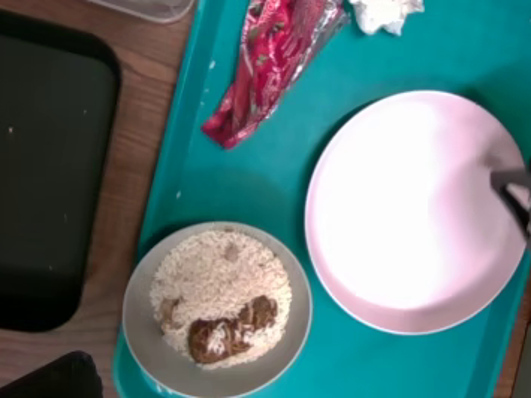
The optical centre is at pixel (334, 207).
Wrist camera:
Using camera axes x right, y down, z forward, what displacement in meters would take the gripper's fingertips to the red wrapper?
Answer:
(-0.043, -0.142, 0.234)
